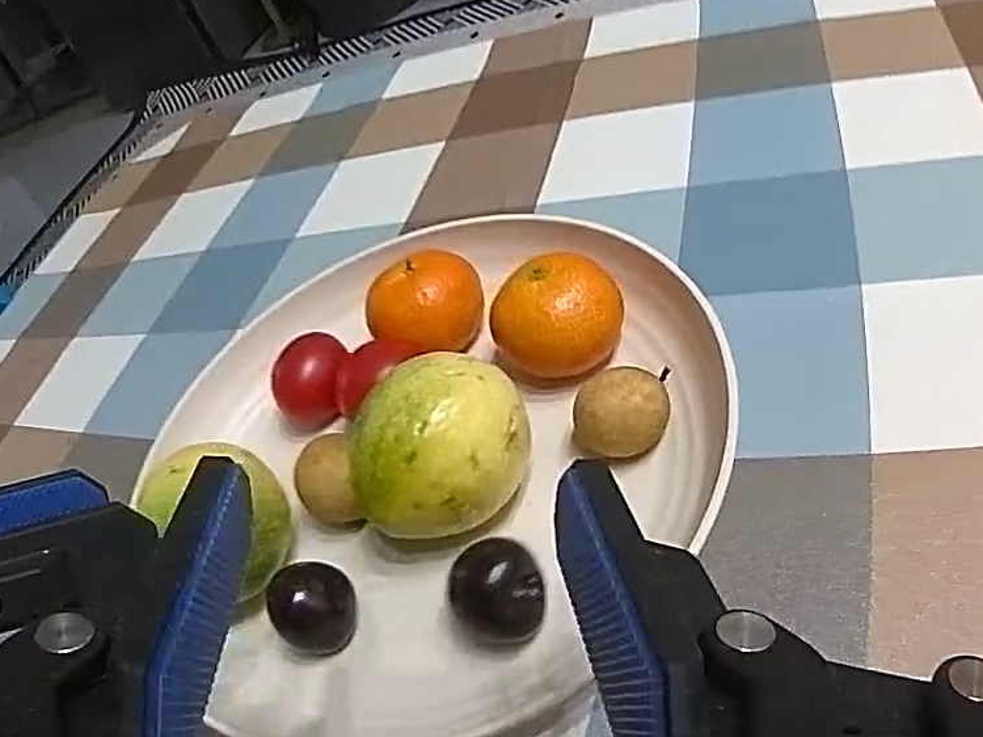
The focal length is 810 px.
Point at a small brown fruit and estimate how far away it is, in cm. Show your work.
Pixel: (623, 407)
Edges: (573, 413), (670, 413)
Size in the image = 670 − 573 = 97 px
True size ≈ 2.7 cm
Depth = focal length × true size ÷ size in the image = 810 × 2.7 ÷ 97 = 22.5 cm
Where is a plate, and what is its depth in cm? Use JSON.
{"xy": [412, 691], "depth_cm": 19.4}
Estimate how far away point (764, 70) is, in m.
0.34
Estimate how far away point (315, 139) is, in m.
0.49
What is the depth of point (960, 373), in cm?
19.1
